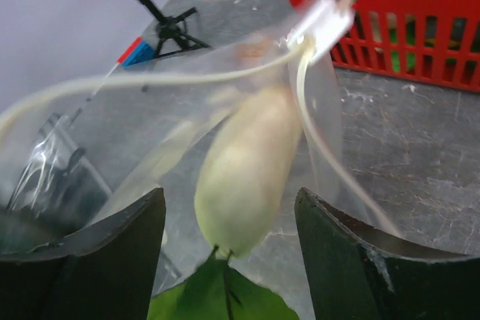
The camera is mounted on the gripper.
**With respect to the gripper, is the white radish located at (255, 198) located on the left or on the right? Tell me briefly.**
Relative to the end effector, the white radish located at (255, 198) falls on the right.

